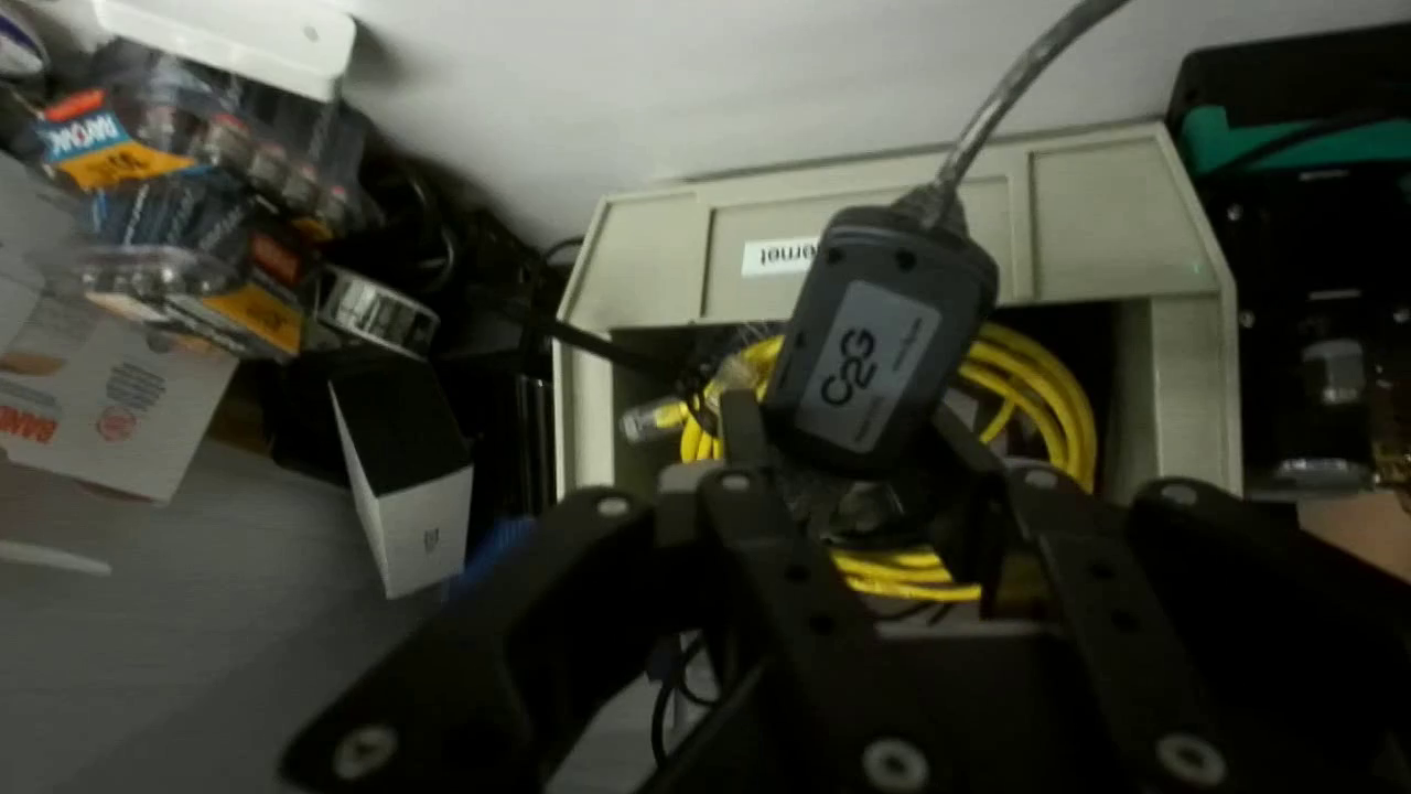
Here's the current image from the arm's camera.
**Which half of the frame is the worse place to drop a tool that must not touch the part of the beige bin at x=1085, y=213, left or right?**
right

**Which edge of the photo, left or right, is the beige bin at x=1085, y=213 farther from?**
left

